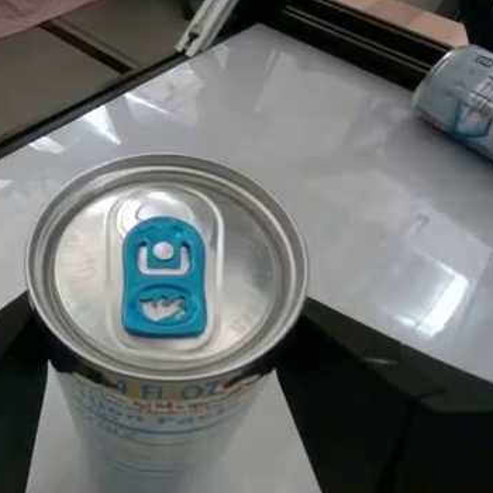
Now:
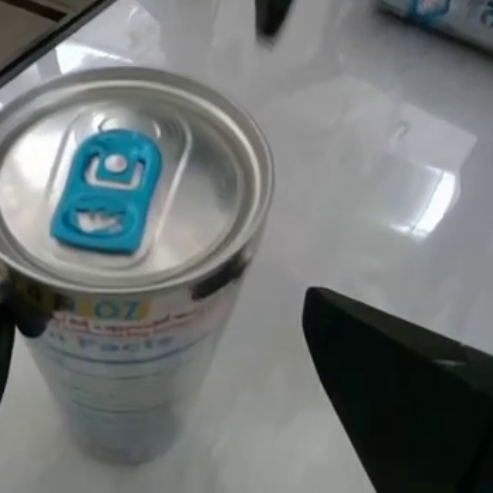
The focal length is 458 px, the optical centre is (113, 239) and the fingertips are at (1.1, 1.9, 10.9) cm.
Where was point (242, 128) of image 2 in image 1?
[283, 226]
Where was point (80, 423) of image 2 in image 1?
[102, 469]
